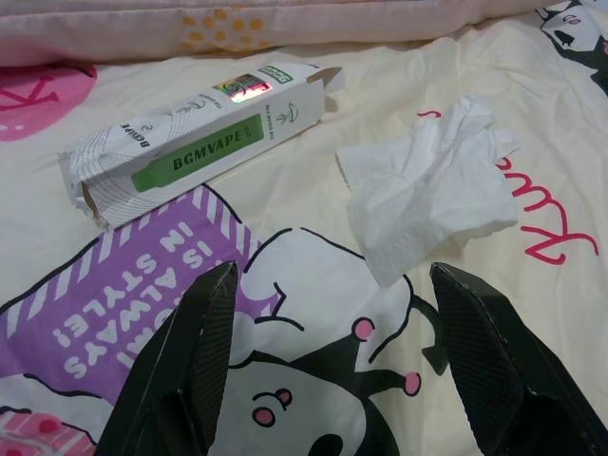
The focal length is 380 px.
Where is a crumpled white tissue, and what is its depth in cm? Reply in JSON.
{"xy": [427, 185], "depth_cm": 18.5}
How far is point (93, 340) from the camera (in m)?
0.167
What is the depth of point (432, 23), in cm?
30.5
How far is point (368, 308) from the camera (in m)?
0.192
